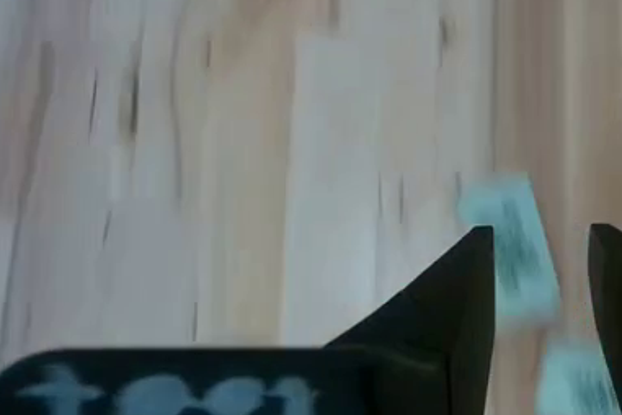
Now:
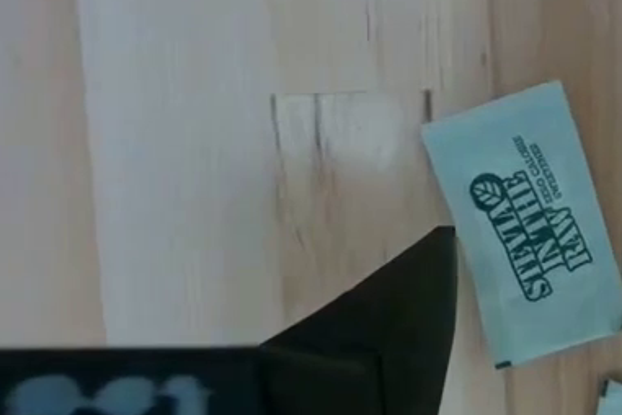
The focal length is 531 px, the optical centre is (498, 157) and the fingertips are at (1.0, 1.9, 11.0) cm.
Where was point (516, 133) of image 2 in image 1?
[505, 203]
